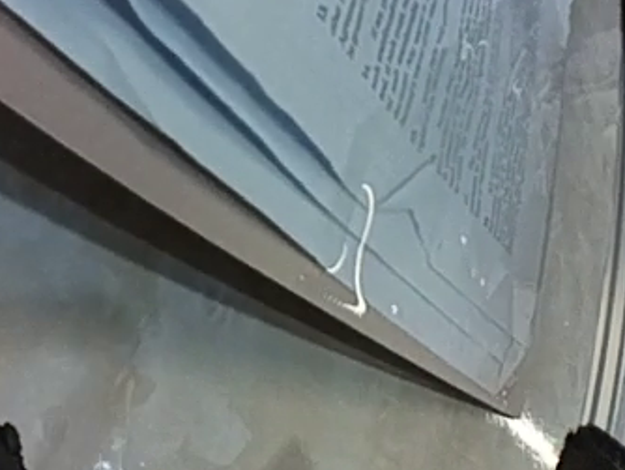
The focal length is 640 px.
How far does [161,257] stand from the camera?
0.133m

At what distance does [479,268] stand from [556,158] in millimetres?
106

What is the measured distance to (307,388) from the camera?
160 millimetres

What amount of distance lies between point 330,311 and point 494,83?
0.414 ft

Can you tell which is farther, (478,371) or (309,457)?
(478,371)

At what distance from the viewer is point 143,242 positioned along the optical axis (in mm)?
131

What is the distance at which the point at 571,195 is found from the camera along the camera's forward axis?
0.302m

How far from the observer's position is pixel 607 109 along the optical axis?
37.7 centimetres

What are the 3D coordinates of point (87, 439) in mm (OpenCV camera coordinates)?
(-44, 41, 116)

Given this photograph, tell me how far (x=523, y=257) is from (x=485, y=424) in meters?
0.069

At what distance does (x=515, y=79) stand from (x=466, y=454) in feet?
0.496

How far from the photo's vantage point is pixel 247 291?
0.491ft

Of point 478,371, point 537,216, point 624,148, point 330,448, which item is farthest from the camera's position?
point 624,148

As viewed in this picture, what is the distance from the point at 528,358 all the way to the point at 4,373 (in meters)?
0.200

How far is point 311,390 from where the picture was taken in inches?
6.33

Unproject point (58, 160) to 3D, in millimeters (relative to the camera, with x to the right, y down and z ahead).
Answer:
(-50, -14, 118)

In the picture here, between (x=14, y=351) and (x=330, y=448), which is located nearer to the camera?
(x=14, y=351)

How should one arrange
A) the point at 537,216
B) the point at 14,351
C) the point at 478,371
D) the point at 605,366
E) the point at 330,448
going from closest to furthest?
the point at 14,351 < the point at 330,448 < the point at 478,371 < the point at 537,216 < the point at 605,366

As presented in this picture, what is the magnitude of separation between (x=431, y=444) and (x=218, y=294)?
9.6 centimetres

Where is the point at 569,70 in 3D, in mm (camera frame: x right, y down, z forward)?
(147, -90, 332)

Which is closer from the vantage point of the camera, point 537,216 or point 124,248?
point 124,248

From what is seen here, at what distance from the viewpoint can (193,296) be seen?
5.44 inches

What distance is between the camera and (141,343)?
128 millimetres
